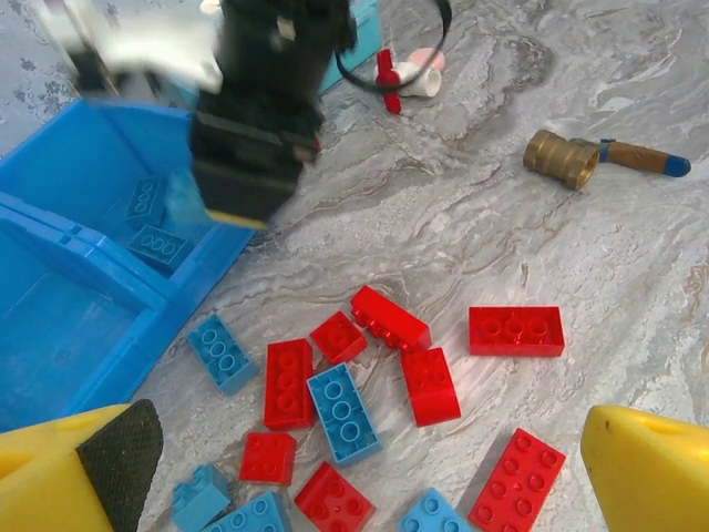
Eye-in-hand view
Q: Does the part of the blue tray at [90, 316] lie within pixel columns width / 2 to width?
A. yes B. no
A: B
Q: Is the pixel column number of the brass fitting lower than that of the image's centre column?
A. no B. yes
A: A
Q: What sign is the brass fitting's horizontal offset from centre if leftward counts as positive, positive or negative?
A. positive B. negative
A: B
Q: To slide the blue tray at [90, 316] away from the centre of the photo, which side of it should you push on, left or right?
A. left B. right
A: B
